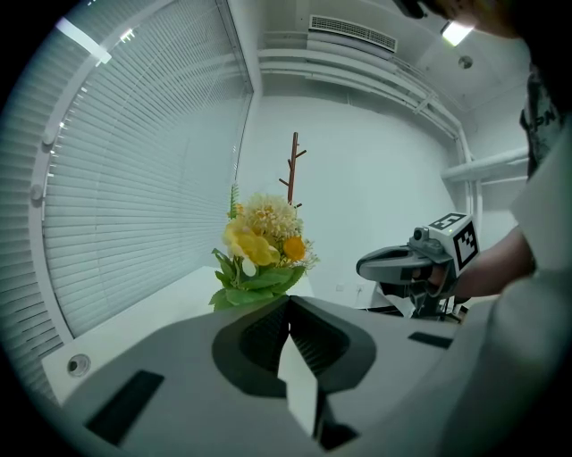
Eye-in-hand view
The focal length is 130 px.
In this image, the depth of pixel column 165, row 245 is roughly 1.3 feet.
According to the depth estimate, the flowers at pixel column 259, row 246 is 0.4 feet from the camera.
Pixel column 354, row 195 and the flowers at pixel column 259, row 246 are 4.4 feet apart.
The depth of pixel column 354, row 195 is 4.0 feet.
